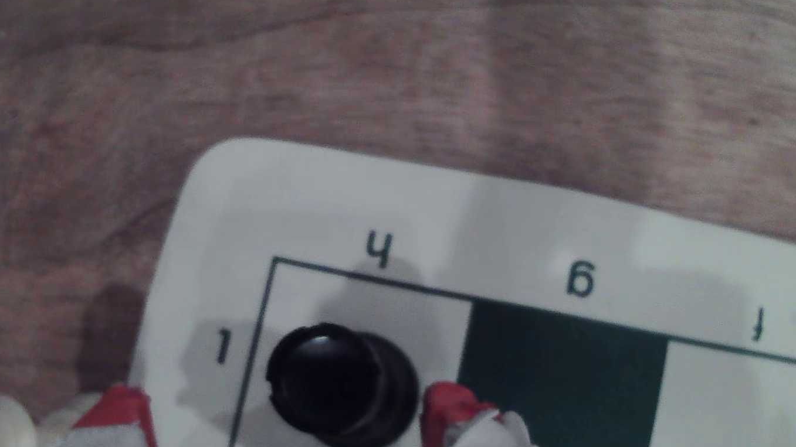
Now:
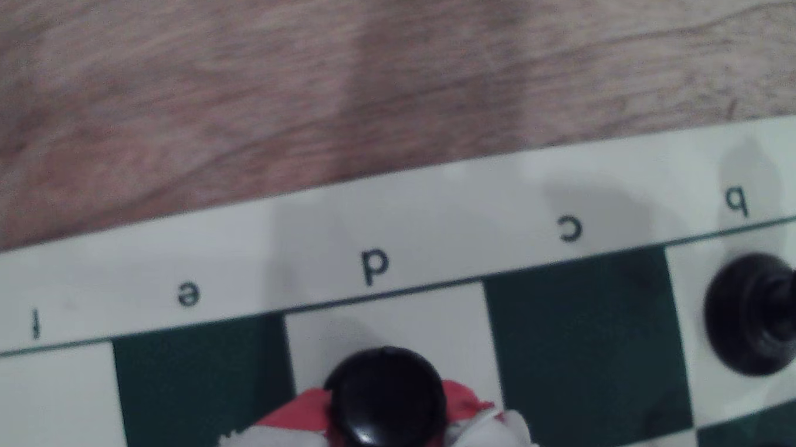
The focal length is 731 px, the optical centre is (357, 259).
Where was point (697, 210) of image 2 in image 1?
out of view
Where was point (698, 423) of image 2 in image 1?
out of view
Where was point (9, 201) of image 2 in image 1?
[740, 176]
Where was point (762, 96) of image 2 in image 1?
out of view
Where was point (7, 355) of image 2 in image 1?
[714, 347]
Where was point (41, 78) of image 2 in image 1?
[773, 67]
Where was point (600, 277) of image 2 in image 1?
out of view
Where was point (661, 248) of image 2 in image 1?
out of view
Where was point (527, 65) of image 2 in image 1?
out of view
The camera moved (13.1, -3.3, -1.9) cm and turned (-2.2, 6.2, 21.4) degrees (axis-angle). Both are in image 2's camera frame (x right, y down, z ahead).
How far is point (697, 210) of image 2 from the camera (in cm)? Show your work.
In image 1: out of view, so can't triangulate
Depth by eye ≈ 13.0 cm
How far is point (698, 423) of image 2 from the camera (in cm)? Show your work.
In image 1: out of view, so can't triangulate
Depth by eye ≈ 12.3 cm
